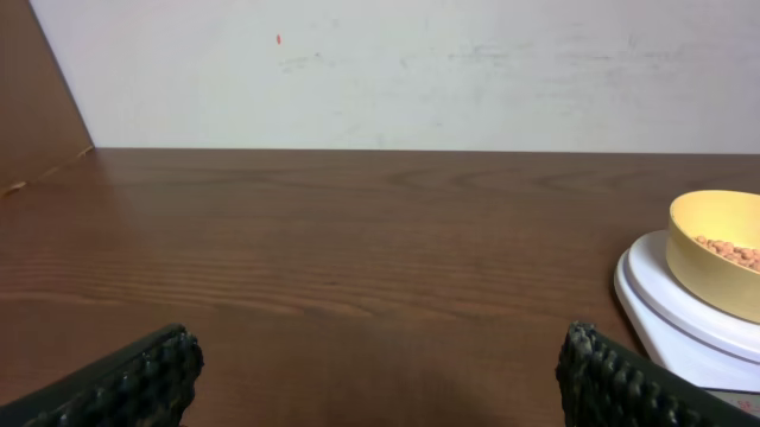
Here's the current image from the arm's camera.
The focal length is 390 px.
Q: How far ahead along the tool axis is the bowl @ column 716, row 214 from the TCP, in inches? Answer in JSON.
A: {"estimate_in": 8.3}
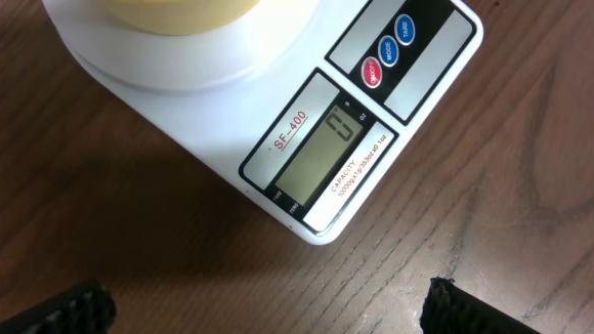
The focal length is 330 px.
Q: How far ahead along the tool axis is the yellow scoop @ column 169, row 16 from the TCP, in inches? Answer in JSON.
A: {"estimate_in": 2.7}
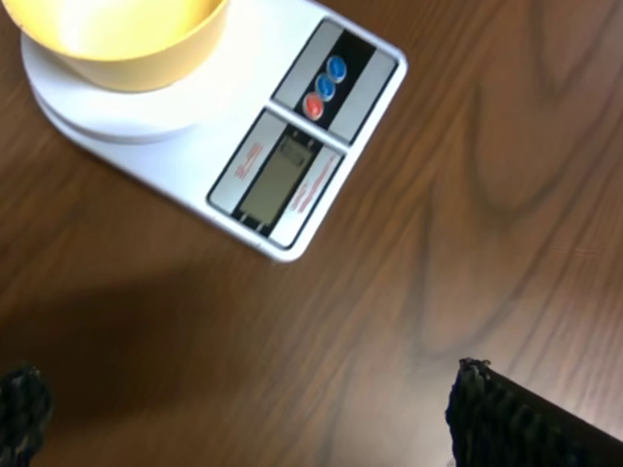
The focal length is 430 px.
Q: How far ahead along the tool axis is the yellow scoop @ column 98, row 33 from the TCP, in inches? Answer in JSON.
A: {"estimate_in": 7.7}
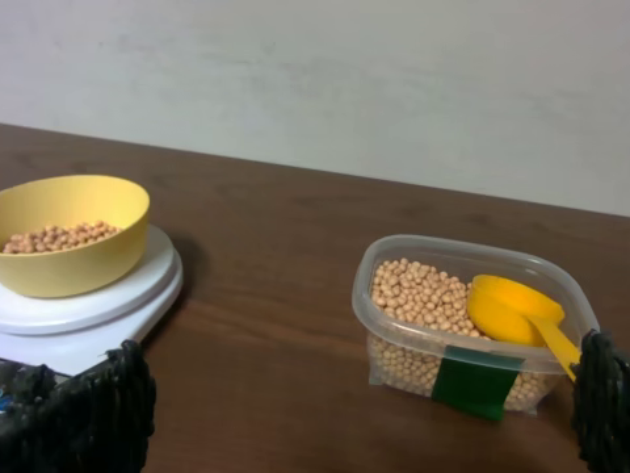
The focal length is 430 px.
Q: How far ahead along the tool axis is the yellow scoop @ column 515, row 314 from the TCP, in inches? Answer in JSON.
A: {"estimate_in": 6.1}
